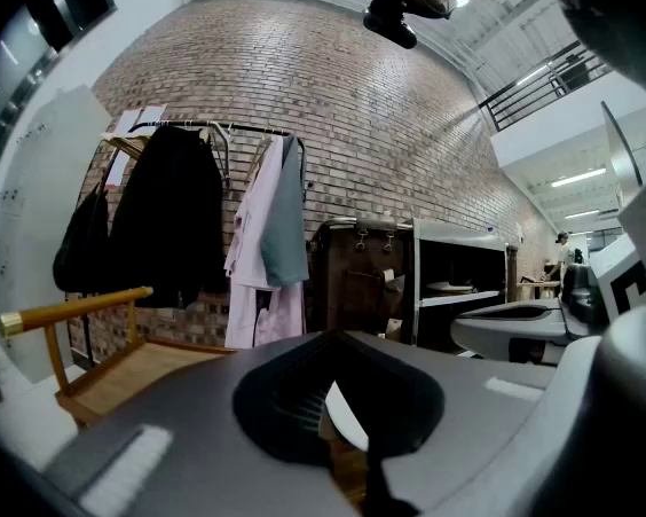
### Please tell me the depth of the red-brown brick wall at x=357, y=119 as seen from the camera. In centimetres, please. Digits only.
106.0

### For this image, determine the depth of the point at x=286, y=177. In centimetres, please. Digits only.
47.4

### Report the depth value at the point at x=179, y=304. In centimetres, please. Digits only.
54.4

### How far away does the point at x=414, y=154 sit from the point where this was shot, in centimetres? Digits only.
118.7

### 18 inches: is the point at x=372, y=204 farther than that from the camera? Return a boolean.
True

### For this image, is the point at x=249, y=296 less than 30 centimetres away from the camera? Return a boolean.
False

